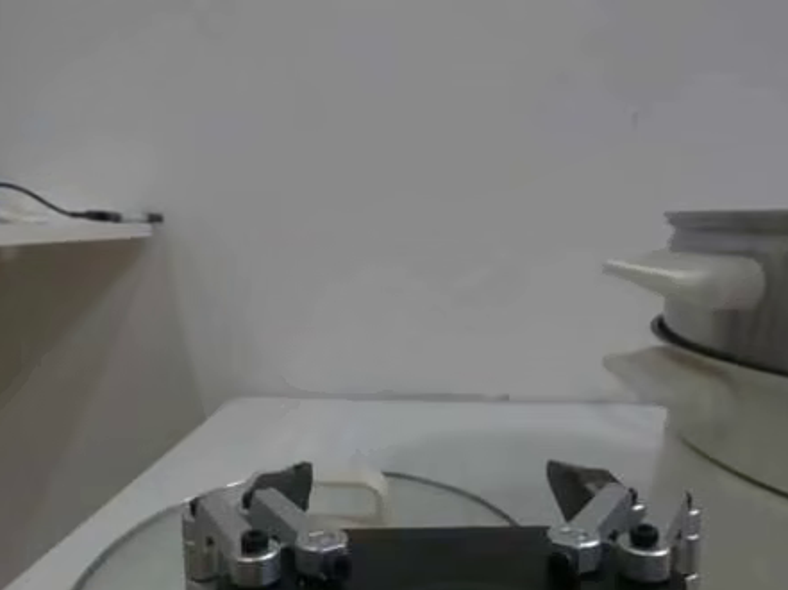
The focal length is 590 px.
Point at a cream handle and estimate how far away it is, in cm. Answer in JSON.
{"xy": [713, 281], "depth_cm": 26.5}
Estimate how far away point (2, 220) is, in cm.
59.2
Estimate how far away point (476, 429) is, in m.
0.61
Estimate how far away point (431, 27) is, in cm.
62.5
